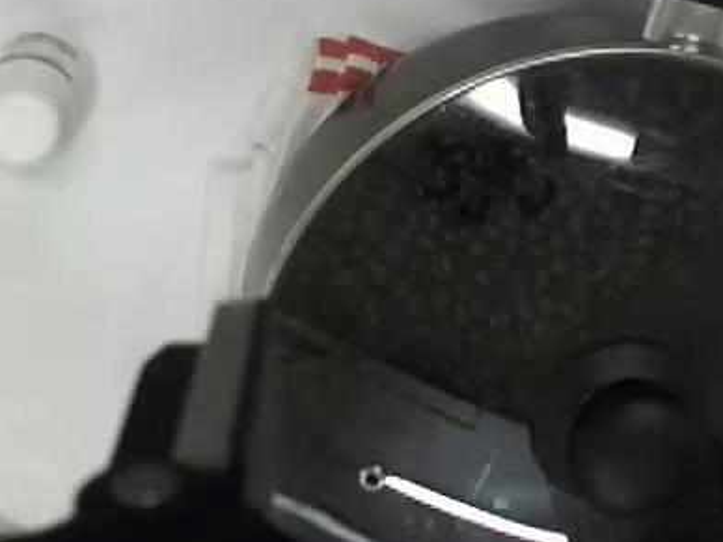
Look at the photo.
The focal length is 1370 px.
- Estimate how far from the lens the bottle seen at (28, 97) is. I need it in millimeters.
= 509
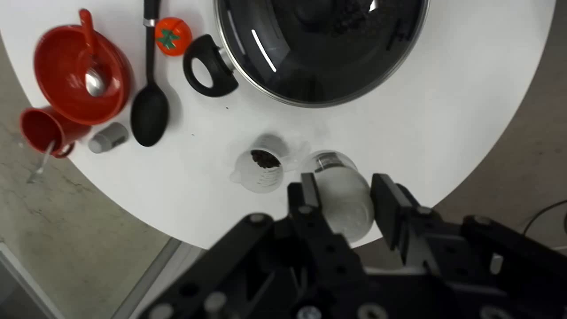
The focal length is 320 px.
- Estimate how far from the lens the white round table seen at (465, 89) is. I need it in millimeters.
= 495
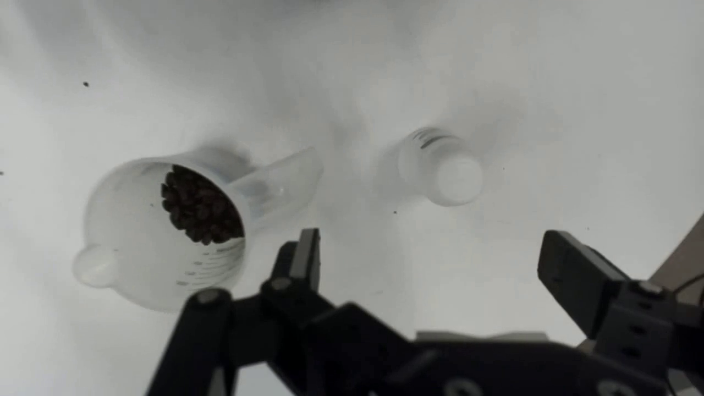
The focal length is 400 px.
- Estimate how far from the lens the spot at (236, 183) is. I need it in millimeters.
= 201
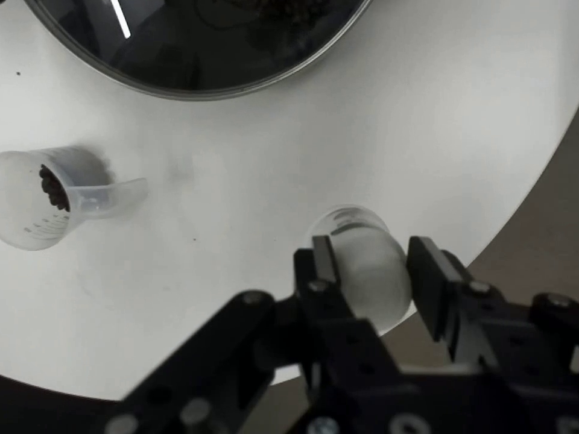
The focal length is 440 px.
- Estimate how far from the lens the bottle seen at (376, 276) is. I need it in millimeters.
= 150
